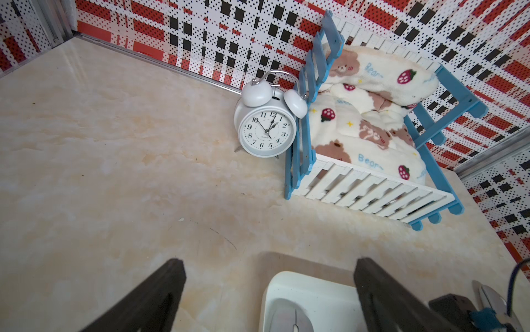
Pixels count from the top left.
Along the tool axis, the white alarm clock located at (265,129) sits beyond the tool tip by 0.253 m.
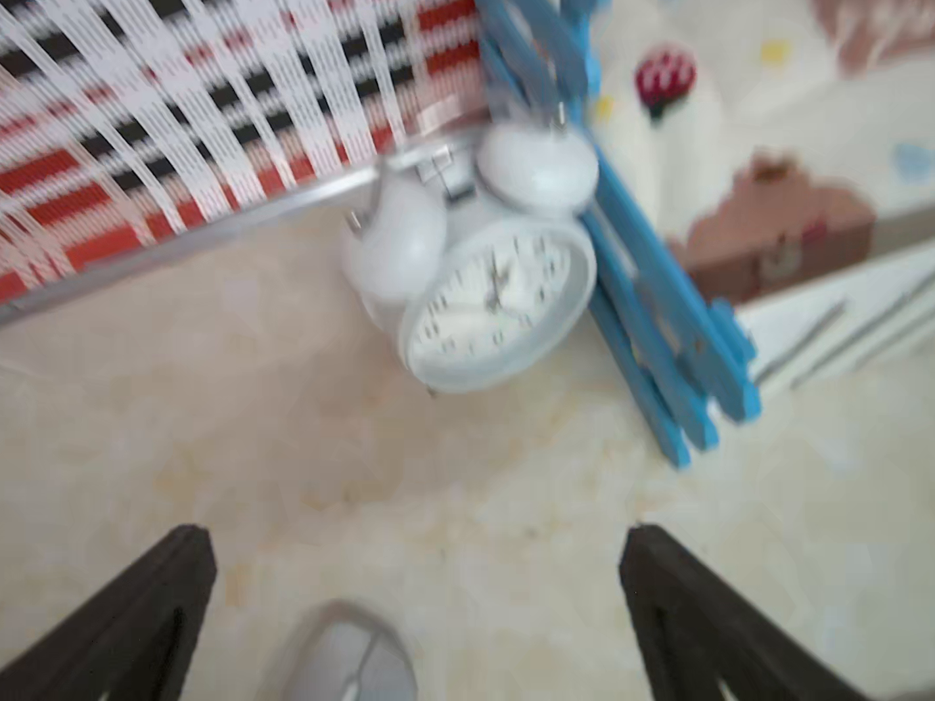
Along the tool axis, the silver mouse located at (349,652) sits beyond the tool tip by 0.057 m.
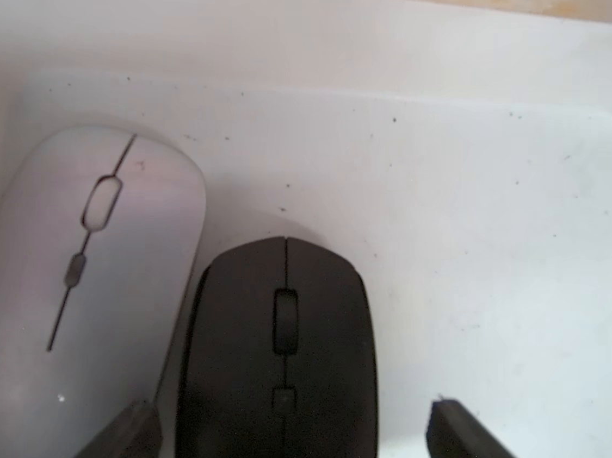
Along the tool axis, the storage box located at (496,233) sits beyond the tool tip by 0.063 m.
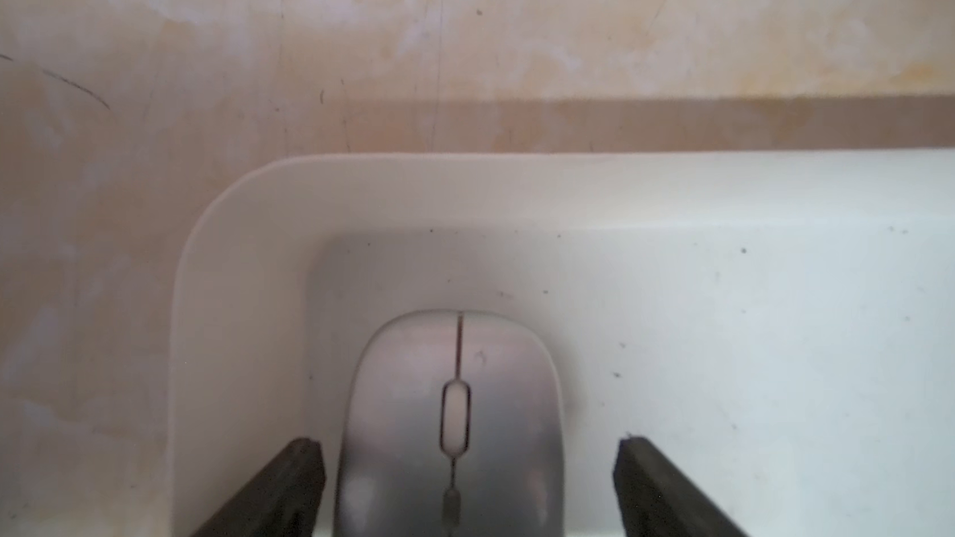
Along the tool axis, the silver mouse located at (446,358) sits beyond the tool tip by 0.012 m.
